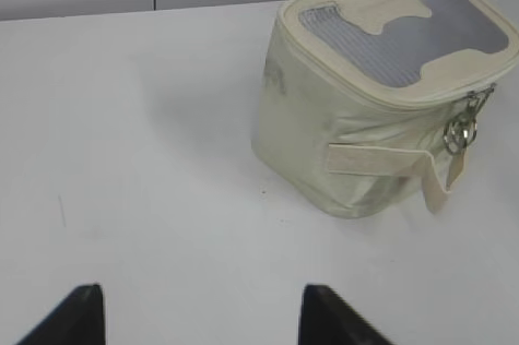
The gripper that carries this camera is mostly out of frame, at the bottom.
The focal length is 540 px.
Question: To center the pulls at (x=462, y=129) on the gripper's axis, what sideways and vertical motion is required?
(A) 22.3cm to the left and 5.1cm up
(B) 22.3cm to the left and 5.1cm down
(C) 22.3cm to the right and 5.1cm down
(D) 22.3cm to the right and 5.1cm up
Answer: (C) 22.3cm to the right and 5.1cm down

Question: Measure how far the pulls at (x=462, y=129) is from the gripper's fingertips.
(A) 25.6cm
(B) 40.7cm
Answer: (B) 40.7cm

